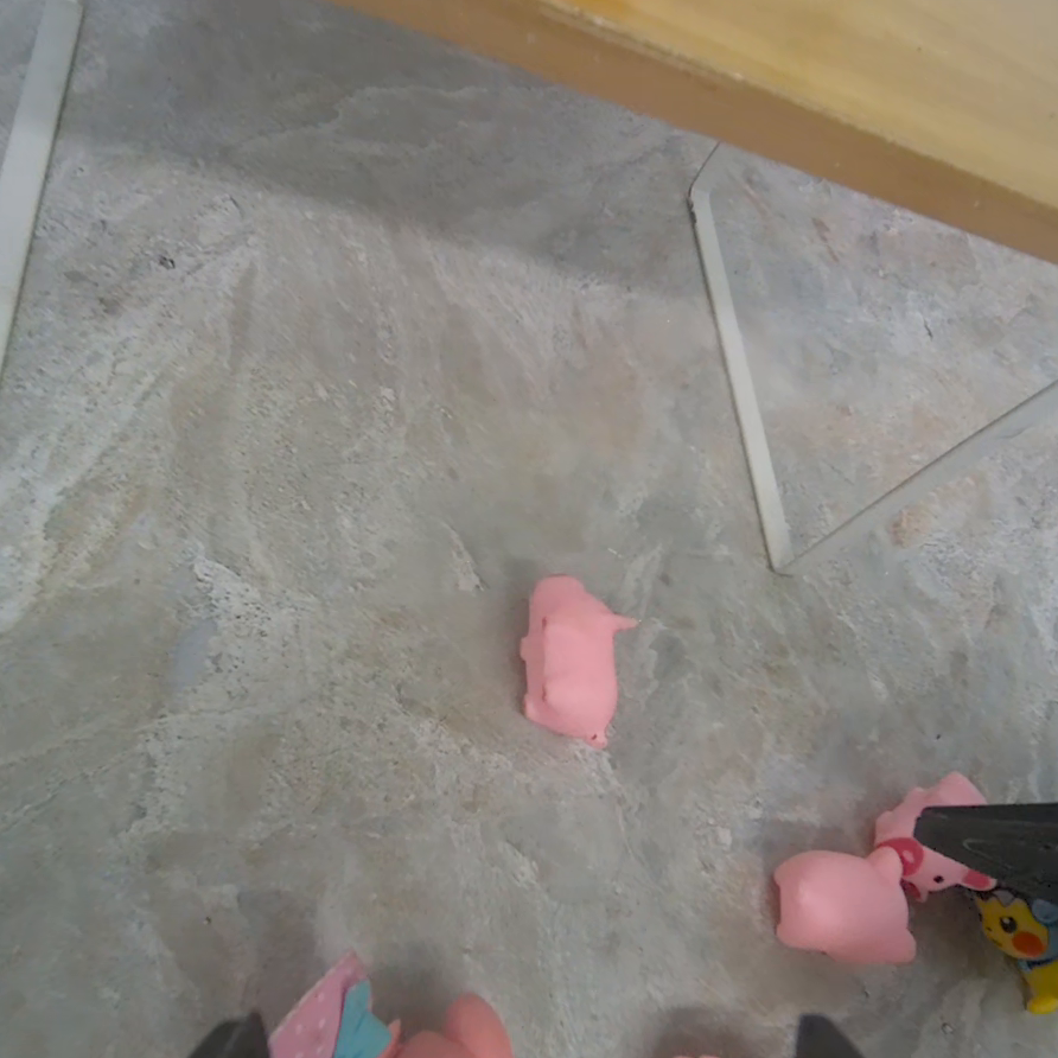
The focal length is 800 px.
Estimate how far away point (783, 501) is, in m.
0.341
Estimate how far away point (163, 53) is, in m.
0.303
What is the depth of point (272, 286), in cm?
28.0
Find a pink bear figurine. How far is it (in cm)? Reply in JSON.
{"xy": [571, 626], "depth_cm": 23.9}
